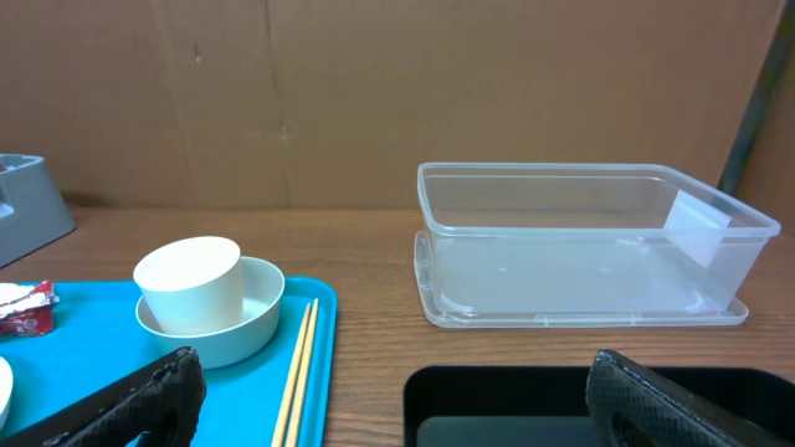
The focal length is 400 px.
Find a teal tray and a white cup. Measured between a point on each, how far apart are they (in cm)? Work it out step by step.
Teal tray: at (67, 361), depth ≈ 33.9 cm
White cup: at (186, 275), depth ≈ 31.3 cm
Difference across the image ≈ 13.9 cm
Depth difference = 33.9 - 31.3 = 2.6 cm
Straight-line distance = √(difference across the image² + depth difference²) = √(13.9² + 2.6²) = 14.1 cm
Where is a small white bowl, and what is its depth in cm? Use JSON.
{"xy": [225, 347], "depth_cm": 32.0}
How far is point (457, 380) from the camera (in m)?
0.279
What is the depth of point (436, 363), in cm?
34.4
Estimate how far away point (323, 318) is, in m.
0.390
